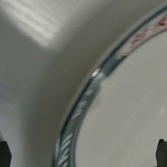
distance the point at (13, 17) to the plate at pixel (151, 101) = 12 centimetres
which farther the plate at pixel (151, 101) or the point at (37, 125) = The plate at pixel (151, 101)
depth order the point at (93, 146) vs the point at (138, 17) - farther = The point at (93, 146)
